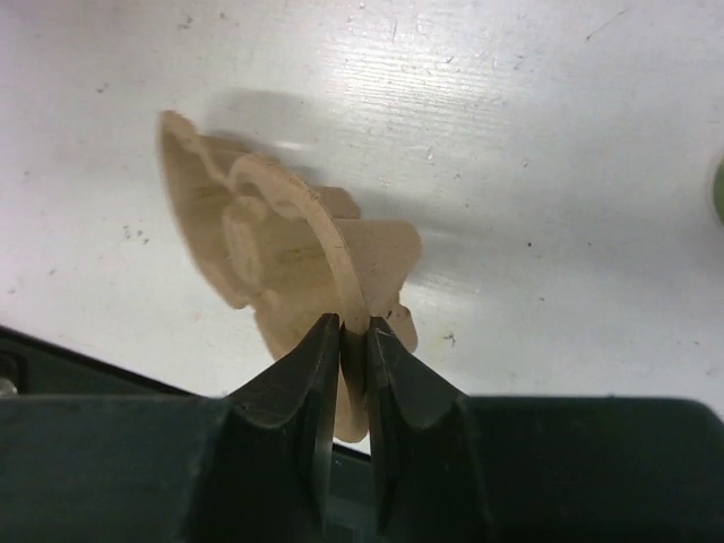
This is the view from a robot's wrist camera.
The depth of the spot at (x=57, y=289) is 36.2 centimetres.
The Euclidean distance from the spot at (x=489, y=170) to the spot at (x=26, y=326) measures 39.9 centimetres.
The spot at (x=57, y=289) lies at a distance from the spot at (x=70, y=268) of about 2.6 centimetres.
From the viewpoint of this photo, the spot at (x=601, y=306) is 25.6 centimetres away.
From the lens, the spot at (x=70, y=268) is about 35.3 centimetres away.
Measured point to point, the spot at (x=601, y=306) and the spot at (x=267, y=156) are 22.3 centimetres apart.
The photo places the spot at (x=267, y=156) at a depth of 28.7 centimetres.
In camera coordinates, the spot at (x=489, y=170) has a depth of 25.5 centimetres.
